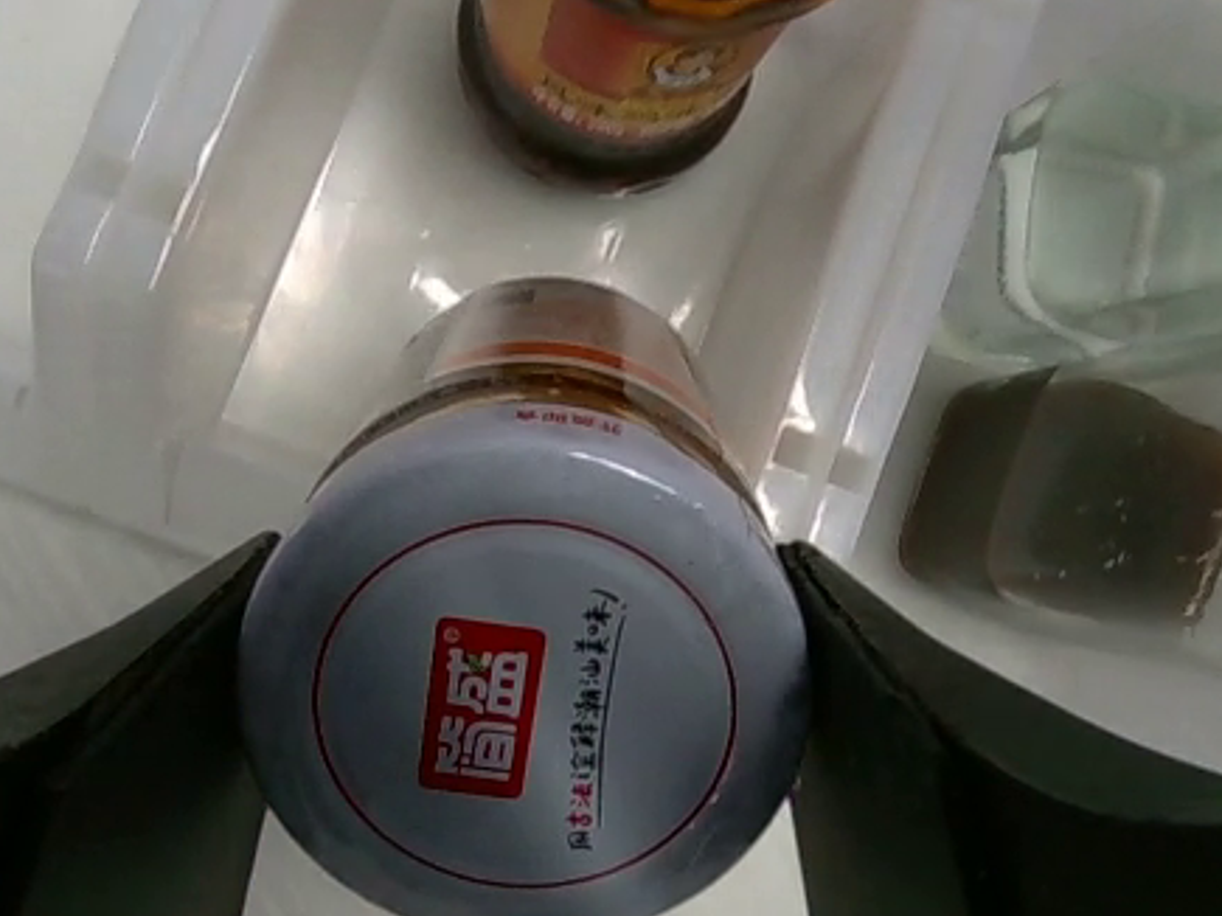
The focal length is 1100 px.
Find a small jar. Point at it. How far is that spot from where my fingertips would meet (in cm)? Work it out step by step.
Where the fingertips would meet: at (535, 563), depth ≈ 14.9 cm
Small jar: at (521, 656), depth ≈ 10.7 cm
Ahead = object depth − fingertip depth = 10.7 − 14.9 = -4.2 cm
Right of the fingertips ≈ 0.0 cm
Down from the fingertips ≈ 0.4 cm
Distance = √(ahead² + right² + down²) = √((-4.2)² + 0.0² + 0.4²) = 4.2 cm
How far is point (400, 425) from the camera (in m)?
0.11
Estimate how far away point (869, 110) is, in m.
0.20
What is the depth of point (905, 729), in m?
0.09
